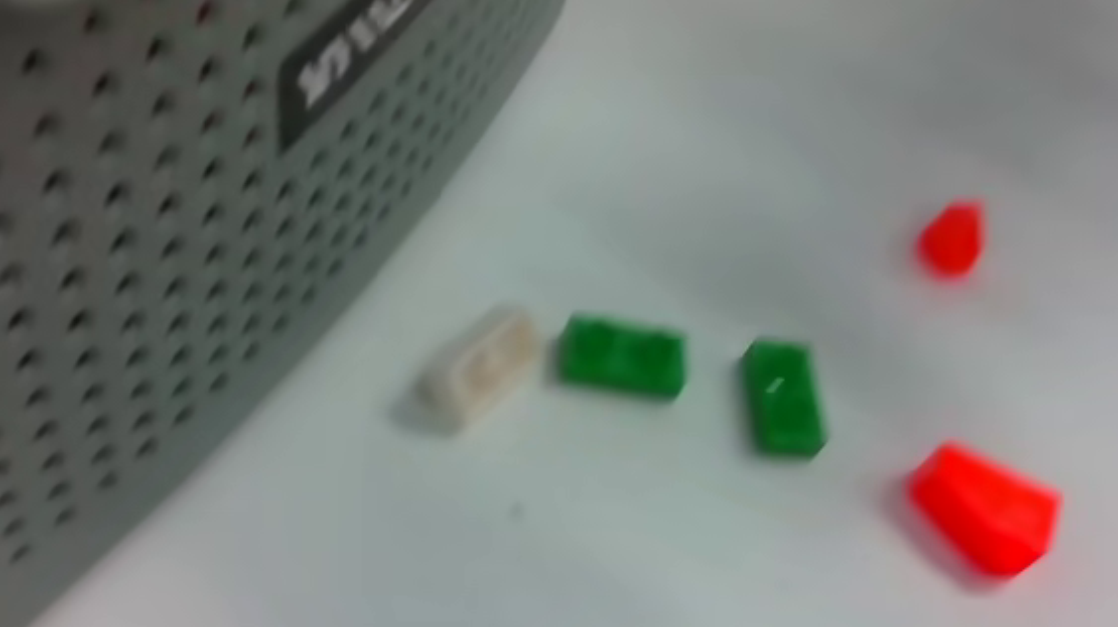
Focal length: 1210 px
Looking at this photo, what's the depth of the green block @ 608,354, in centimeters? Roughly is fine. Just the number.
31

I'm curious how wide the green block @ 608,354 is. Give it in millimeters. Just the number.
18

